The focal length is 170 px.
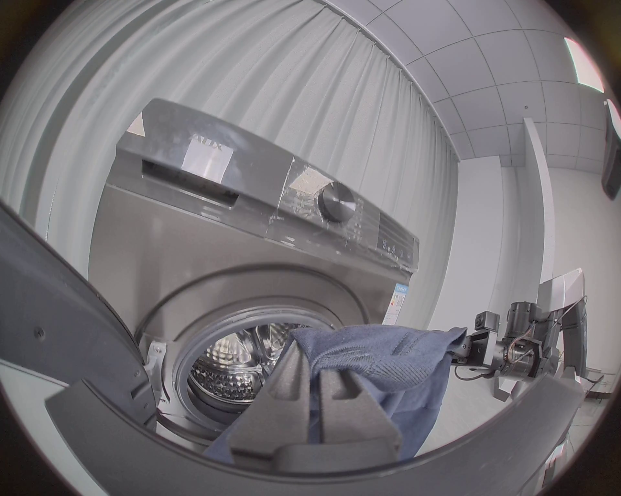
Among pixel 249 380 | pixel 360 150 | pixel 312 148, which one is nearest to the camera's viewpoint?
pixel 249 380

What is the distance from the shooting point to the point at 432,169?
149.9 cm

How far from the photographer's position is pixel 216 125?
16.1 centimetres

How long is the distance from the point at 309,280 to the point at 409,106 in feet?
6.86

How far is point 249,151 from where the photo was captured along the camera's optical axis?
0.601ft

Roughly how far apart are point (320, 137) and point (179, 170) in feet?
2.90

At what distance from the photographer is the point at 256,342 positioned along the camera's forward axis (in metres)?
0.52

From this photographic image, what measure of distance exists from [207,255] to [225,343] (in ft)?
1.49

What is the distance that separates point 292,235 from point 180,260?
14.2cm

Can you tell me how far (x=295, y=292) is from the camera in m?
0.25

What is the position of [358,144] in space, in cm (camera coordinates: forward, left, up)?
(95.8, -31.2, 65.8)

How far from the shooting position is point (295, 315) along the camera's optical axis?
245 mm

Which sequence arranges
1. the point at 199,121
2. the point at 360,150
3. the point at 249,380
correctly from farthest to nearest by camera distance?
the point at 360,150 → the point at 249,380 → the point at 199,121

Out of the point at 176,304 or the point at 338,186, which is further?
the point at 338,186

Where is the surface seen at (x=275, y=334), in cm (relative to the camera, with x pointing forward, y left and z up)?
(55.4, 12.4, -31.7)

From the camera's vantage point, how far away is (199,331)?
185 millimetres

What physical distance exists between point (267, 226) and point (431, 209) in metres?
1.90

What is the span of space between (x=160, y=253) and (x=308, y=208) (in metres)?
0.19

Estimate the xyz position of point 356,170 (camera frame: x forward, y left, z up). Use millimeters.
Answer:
(963, -285, 473)

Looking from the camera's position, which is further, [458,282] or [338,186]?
[458,282]

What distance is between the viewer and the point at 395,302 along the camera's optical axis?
36.6 centimetres

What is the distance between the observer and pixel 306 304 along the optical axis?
26.2 cm

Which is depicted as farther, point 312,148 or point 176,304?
point 312,148
